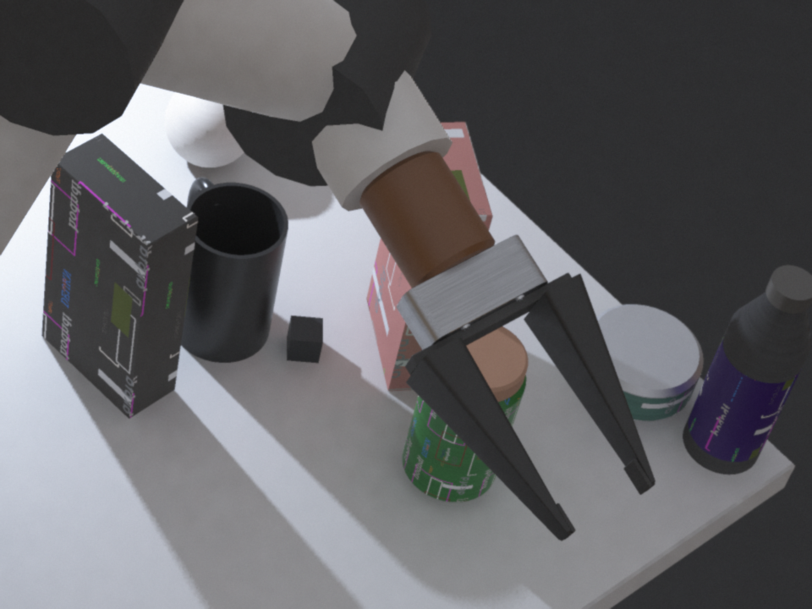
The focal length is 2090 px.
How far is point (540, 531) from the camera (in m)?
1.387
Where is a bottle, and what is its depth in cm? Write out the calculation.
Position in the image: (751, 375)
Opposite edges: (717, 351), (791, 386)
Apparent size = sqrt((791 - 717)^2 + (386 - 351)^2) = 82 px
Real size: about 5.4 cm
Distance = focal length * real size / apparent size = 2090 * 5.4 / 82 = 137.6 cm
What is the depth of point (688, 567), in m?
2.468
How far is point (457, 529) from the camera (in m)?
1.377
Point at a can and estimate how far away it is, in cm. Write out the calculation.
Position in the image: (652, 359)
Opposite edges: (638, 305), (677, 412)
Apparent size = sqrt((677 - 638)^2 + (412 - 305)^2) = 114 px
Real size: about 8.3 cm
Distance = focal length * real size / apparent size = 2090 * 8.3 / 114 = 152.2 cm
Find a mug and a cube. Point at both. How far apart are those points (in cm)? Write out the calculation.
Mug: pixel (233, 282), depth: about 137.4 cm
Cube: pixel (304, 339), depth: about 143.3 cm
Difference in the image plane: about 5.9 cm
Depth difference = 143.3 - 137.4 = 5.9 cm
Straight-line distance = sqrt(difference in the image plane^2 + depth difference^2) = sqrt(5.9^2 + 5.9^2) = 8.3 cm
